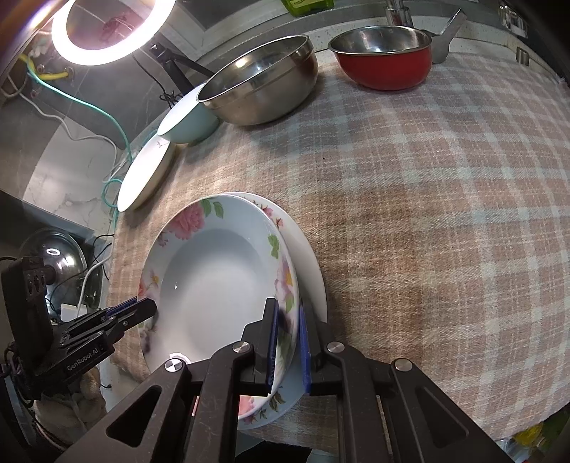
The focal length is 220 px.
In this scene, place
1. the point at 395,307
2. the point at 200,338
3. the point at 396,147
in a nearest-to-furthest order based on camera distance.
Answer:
the point at 395,307 < the point at 396,147 < the point at 200,338

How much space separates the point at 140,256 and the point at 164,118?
0.23 m

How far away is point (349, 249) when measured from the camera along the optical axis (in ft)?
0.50

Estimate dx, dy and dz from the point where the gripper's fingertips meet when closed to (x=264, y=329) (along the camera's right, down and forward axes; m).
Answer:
(-0.011, 0.000, -0.037)

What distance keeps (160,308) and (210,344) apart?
0.07 meters

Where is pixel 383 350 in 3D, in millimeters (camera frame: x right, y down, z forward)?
(63, 67, 122)

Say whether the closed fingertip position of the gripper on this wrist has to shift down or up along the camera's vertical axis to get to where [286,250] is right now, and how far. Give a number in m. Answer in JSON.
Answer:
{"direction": "up", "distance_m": 0.035}

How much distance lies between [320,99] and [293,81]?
56 millimetres

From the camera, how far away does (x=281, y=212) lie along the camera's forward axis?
153mm

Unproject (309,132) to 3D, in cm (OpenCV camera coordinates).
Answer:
(2.2, -11.3, 19.4)

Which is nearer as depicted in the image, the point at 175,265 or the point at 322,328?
the point at 322,328

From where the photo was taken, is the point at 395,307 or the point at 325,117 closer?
the point at 395,307

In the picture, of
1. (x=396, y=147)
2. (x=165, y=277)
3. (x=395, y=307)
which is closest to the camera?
(x=395, y=307)

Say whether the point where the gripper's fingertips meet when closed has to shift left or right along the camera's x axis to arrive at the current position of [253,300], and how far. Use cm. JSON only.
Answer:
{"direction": "left", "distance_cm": 2.6}

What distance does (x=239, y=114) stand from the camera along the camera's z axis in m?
0.19

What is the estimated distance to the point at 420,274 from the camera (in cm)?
12.4

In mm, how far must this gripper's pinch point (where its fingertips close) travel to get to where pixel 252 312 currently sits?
41

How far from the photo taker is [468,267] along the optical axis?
11.0 cm

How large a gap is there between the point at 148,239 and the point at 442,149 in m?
0.37

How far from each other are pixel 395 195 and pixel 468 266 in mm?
75

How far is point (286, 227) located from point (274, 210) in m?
0.02

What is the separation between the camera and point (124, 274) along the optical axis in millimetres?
303

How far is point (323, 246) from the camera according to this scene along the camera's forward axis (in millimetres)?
159

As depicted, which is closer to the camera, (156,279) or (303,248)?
(303,248)

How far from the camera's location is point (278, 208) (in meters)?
0.15

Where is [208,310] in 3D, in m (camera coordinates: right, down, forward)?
(-0.068, 0.055, 0.178)

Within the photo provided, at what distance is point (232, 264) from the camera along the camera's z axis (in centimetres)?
17.5
